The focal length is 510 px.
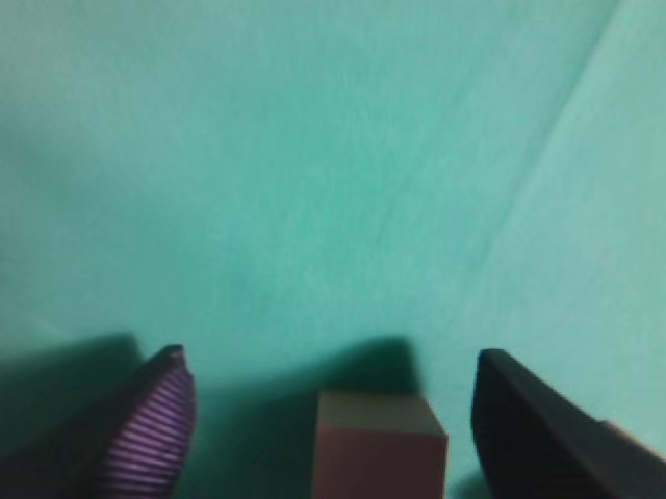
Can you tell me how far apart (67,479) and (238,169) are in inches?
3.58

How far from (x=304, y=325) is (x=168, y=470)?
0.052 metres

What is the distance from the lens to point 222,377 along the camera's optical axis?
0.144 meters

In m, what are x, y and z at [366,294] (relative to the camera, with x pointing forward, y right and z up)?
(0.144, 0.009, -0.018)

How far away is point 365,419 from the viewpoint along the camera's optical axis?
122 mm

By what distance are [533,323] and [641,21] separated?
0.089 metres

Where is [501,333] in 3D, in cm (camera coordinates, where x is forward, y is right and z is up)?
(14.4, 4.6, -2.9)

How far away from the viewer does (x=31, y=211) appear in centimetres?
14.3

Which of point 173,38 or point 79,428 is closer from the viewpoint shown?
point 79,428

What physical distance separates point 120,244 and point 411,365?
0.088 metres

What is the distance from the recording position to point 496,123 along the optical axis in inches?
5.56

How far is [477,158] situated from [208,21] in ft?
0.274

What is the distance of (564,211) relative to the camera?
142 millimetres

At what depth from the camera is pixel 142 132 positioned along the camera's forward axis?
14.3 centimetres

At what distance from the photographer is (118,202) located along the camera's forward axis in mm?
143

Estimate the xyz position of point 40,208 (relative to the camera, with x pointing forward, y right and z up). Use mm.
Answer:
(143, -82, 6)

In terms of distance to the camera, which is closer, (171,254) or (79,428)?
(79,428)

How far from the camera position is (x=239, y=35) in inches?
5.61

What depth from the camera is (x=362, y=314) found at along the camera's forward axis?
144mm
